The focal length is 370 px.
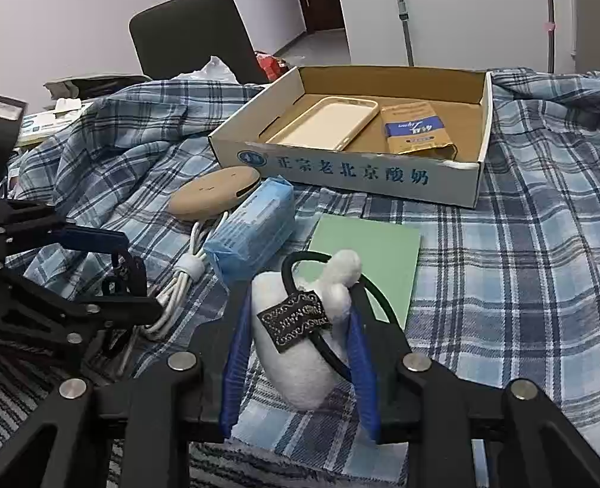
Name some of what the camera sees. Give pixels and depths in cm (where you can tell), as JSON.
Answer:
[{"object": "green sheet", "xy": [366, 254]}, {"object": "box", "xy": [355, 173], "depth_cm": 26.8}, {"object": "white plush toy", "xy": [301, 337], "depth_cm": 10.7}]

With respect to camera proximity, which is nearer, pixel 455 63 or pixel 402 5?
pixel 402 5

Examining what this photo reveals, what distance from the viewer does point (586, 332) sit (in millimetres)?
148

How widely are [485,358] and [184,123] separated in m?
0.382

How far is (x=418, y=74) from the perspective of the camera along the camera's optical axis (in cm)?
35.5

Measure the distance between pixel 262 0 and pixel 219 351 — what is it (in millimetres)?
3604

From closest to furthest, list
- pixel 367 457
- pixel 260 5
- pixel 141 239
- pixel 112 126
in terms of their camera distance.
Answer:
pixel 367 457, pixel 141 239, pixel 112 126, pixel 260 5

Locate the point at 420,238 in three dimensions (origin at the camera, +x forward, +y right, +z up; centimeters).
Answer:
(22.6, 7.7, 0.2)

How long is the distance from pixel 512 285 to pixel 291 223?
0.494 ft

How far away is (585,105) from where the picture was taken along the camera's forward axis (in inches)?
10.52

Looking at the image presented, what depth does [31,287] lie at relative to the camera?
5.93 inches

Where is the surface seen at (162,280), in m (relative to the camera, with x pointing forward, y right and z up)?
(0.257, -0.101, -0.029)

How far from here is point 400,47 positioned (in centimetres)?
123.6

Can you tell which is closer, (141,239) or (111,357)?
(111,357)

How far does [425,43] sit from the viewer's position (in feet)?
3.892

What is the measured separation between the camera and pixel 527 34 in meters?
0.992

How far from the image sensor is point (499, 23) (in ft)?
3.318

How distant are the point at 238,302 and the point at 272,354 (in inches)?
0.75
